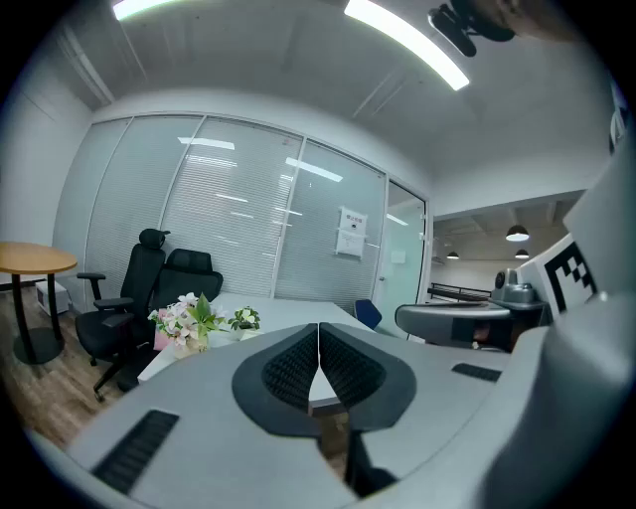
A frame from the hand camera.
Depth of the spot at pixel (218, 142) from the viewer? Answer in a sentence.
The picture puts the spot at pixel (218, 142) at a depth of 107.7 centimeters.
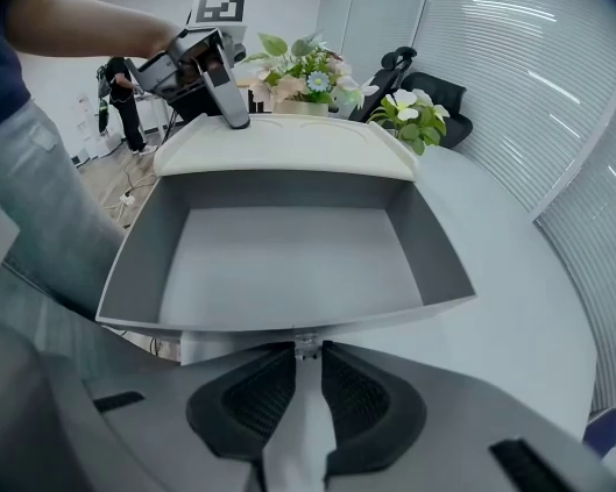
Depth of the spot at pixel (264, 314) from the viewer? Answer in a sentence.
The picture puts the spot at pixel (264, 314) at a depth of 12.9 centimeters.
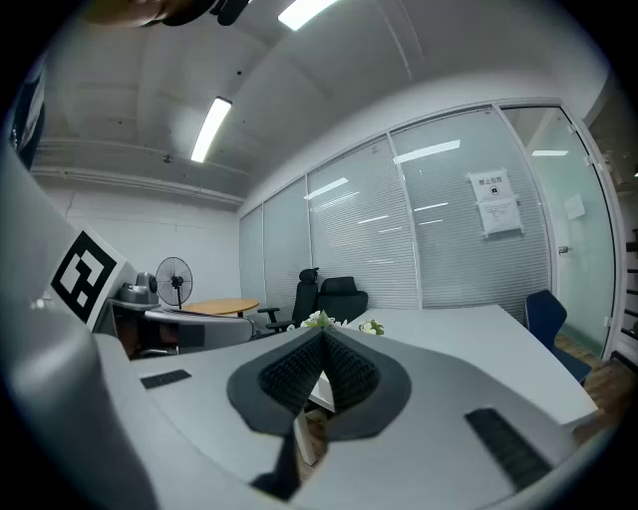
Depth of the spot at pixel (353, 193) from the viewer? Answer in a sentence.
The picture puts the spot at pixel (353, 193) at a depth of 143.0 centimeters.
